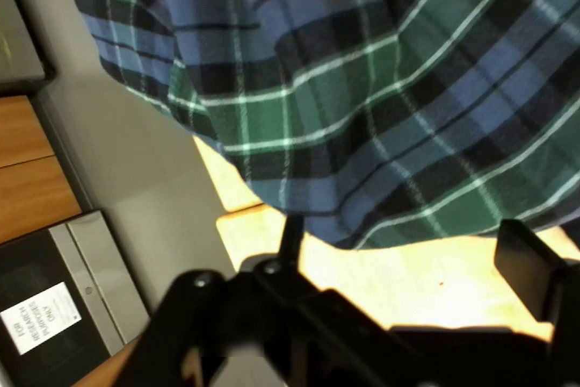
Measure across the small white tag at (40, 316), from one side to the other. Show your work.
Real span ≈ 22.2 cm
Opposite edges: (31, 297), (51, 337)
Span in pixels = √((51 − 31)² + (337 − 297)²) = 45 px
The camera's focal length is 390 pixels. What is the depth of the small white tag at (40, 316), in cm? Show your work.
Depth = focal length × real span ÷ span in pixels = 390 × 22.2 ÷ 45 = 192.4 cm
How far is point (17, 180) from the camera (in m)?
2.051
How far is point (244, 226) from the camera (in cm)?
42.6
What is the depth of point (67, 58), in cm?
206.8
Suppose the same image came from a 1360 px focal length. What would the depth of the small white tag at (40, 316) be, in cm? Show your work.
Depth = focal length × real span ÷ span in pixels = 1360 × 22.2 ÷ 45 = 670.9 cm
